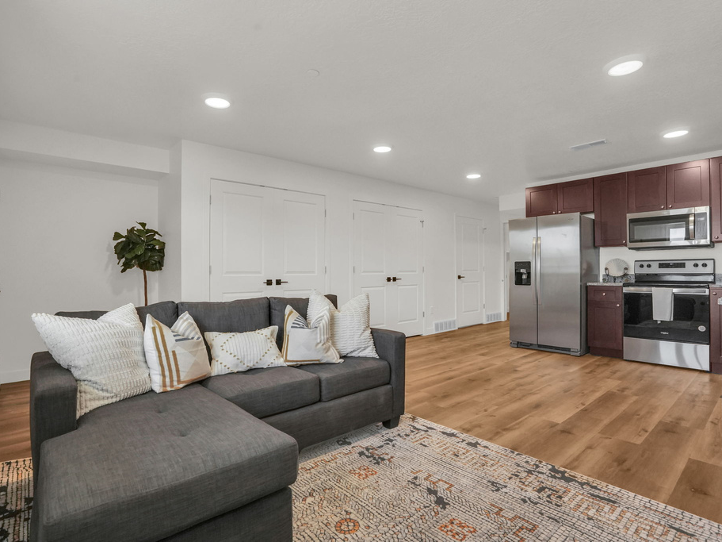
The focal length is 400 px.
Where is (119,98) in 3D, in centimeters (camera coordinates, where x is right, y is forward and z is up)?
(-183, 305, 130)

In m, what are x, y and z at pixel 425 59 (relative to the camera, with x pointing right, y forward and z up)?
(0.40, 2.49, 1.30)

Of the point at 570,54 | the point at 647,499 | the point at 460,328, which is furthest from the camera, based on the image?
the point at 460,328

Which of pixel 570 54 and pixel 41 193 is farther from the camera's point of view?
pixel 41 193

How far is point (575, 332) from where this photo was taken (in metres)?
5.03

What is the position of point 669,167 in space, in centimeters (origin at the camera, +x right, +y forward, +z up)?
(355, 467, 119)

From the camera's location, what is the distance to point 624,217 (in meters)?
4.98

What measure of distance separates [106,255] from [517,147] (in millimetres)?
4535

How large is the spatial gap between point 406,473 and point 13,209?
4.32 meters

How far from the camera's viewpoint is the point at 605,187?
16.9 feet

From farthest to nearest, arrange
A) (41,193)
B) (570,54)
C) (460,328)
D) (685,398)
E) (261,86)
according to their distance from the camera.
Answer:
(460,328) > (41,193) > (685,398) > (261,86) > (570,54)

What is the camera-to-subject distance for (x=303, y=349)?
261cm

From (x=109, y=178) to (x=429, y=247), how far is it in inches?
177

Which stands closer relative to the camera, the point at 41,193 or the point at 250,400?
the point at 250,400

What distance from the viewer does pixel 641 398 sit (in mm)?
3369

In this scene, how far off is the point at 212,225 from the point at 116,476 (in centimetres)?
327

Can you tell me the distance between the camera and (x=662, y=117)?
339 cm

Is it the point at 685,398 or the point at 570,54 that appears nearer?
the point at 570,54

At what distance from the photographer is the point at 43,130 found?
3661mm

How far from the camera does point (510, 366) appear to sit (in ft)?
14.7

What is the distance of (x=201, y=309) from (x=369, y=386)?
1192mm

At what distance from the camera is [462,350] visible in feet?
17.4

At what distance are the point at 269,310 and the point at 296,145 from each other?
6.74 feet
